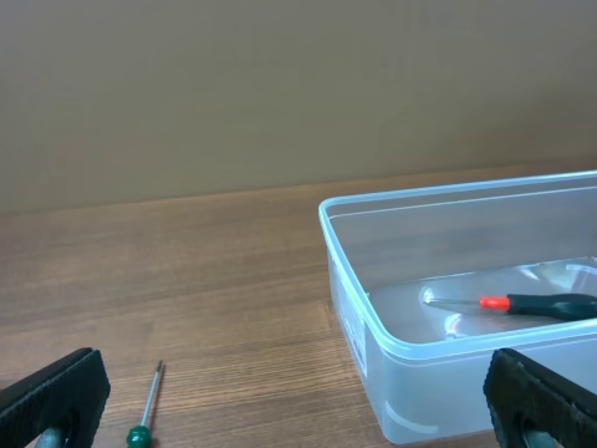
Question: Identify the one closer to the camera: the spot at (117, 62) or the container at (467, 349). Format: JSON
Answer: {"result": "container at (467, 349)"}

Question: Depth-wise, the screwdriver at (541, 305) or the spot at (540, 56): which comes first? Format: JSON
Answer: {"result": "screwdriver at (541, 305)"}

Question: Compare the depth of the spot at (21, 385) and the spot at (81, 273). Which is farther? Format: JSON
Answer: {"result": "spot at (81, 273)"}

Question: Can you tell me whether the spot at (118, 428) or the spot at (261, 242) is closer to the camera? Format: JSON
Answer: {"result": "spot at (118, 428)"}

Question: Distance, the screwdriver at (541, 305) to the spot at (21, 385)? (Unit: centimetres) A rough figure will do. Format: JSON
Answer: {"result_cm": 38}

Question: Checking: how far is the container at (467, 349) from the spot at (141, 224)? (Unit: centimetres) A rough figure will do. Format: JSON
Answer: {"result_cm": 45}

